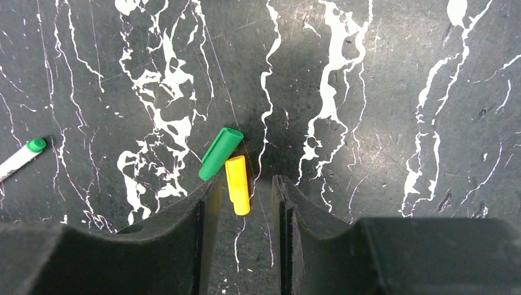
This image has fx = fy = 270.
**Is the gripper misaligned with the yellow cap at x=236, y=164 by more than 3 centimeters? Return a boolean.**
False

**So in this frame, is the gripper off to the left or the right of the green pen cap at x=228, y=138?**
Right

